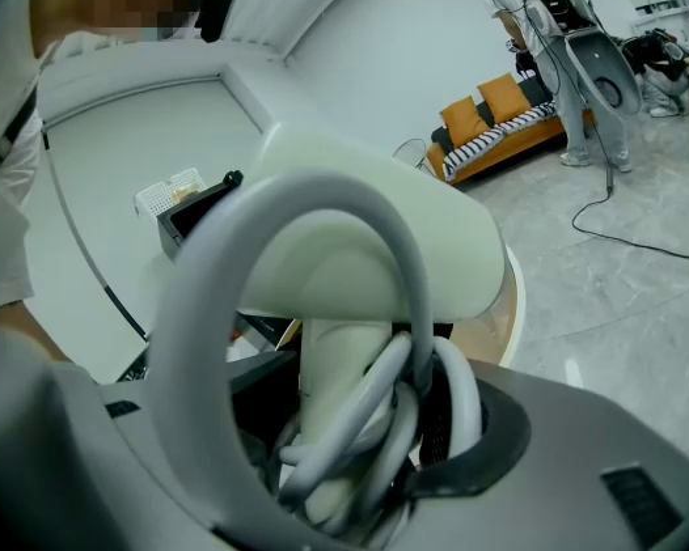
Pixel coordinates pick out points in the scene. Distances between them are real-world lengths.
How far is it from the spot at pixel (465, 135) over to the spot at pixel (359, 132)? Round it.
1.3m

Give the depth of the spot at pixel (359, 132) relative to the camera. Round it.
2.2m

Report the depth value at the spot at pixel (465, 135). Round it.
1.4m

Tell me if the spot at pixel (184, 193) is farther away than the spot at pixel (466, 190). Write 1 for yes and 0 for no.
0

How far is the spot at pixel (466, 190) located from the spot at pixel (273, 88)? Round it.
2.4m

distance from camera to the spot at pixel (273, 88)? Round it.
1.6m

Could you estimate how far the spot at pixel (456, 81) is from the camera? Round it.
1.3m

